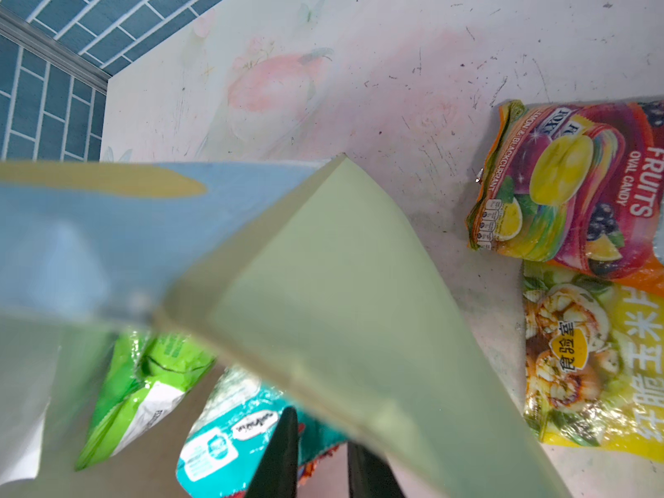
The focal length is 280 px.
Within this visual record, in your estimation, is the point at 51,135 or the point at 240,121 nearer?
the point at 240,121

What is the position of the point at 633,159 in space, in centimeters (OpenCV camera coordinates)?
(19.1, -5.3, 19.2)

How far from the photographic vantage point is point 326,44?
14.77 inches

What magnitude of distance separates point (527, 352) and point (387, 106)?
0.26 metres

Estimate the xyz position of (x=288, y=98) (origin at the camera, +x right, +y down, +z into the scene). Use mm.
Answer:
(-61, -191, 387)

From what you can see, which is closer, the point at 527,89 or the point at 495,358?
the point at 495,358

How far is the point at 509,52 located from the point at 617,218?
0.18 metres

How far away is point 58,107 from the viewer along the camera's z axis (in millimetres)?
566

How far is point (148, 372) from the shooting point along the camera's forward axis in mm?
129

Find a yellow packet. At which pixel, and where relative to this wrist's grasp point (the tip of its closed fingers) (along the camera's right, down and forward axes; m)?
(620,369), offset (0.188, 0.018, 0.093)

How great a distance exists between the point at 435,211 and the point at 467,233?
0.111 ft

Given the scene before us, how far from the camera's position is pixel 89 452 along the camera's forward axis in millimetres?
133

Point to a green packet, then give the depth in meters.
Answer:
[137,387], 0.130 meters

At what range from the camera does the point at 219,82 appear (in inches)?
18.05

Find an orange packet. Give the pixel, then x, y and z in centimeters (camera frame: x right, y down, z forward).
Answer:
[585, 185], at (17.1, -4.0, 20.2)

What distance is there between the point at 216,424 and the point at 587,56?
36.6 centimetres

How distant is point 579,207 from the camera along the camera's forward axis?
20.1 cm

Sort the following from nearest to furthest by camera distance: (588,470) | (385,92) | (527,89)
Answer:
(588,470), (527,89), (385,92)

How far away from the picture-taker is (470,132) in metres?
0.28

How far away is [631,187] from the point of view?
7.48 inches
